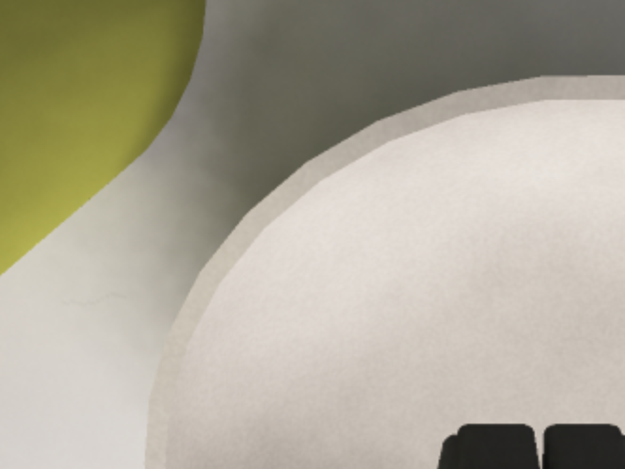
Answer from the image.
Weighing the bowl at (582, 306) against the mug at (19, 32) for camera distance, the nearer is the mug.
In this image, the depth of the surface at (334, 398) is roughly 0.164 m.
The mug at (19, 32) and the bowl at (582, 306) sit about 0.101 m from each other.
